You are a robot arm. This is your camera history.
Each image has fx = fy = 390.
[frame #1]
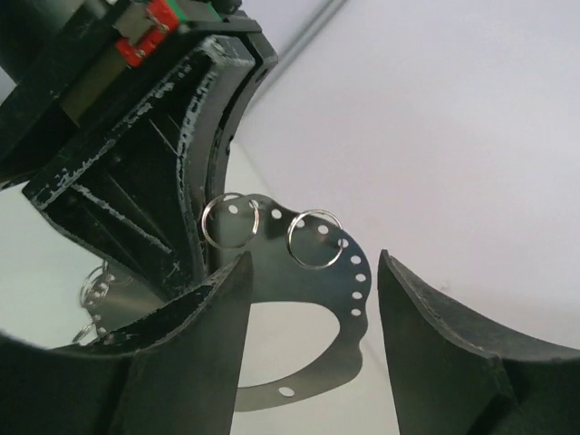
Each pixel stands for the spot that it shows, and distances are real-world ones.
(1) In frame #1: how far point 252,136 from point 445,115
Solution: 18.6 inches
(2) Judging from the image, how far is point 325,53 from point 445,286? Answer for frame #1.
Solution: 22.0 inches
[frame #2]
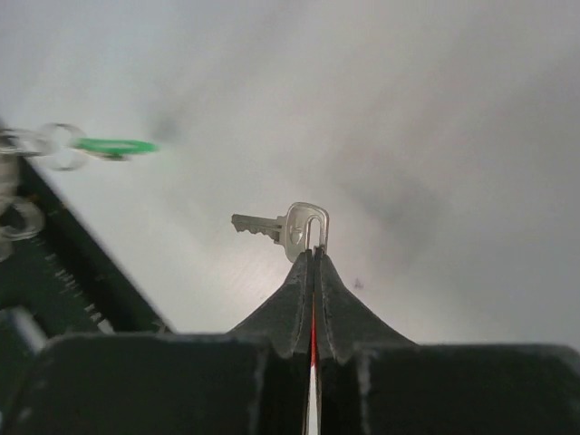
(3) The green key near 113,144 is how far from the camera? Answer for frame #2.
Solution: 10.2 inches
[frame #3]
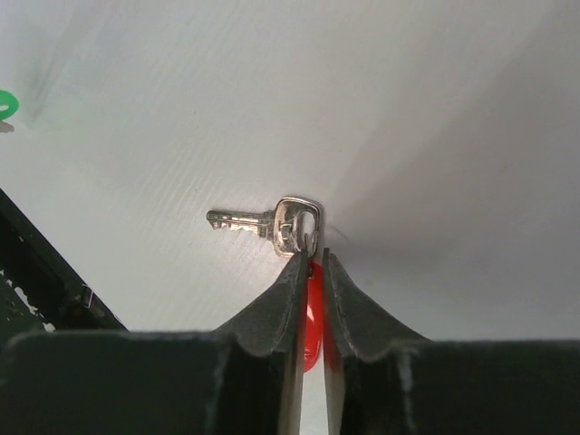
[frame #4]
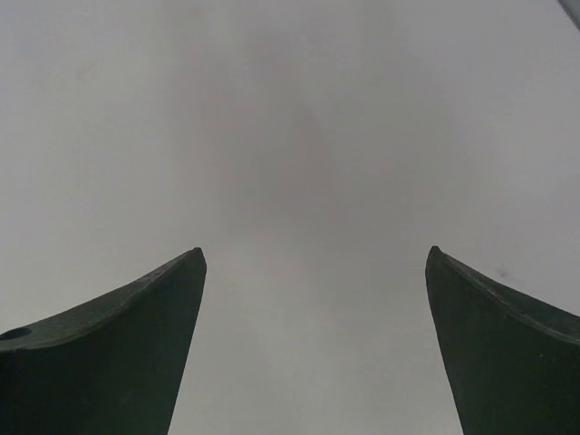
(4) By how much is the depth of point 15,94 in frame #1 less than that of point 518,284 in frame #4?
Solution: 3.3 inches
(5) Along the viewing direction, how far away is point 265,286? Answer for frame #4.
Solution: 9.2 inches
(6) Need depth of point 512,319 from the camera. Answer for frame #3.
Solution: 5.2 inches
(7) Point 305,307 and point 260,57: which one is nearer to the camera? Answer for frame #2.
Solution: Point 305,307
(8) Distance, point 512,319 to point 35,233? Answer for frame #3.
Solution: 9.5 inches
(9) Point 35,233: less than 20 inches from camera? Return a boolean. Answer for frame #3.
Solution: True
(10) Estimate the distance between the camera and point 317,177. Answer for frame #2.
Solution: 8.5 inches
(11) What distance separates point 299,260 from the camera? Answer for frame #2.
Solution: 5.3 inches
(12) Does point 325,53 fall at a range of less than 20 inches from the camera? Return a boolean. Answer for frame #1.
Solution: False
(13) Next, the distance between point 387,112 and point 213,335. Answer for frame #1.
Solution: 30.2 inches
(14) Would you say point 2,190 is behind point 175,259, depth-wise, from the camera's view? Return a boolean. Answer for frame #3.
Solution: True
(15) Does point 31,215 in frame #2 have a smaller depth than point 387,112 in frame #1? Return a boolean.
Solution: True
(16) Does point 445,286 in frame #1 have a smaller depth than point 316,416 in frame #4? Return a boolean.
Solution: False
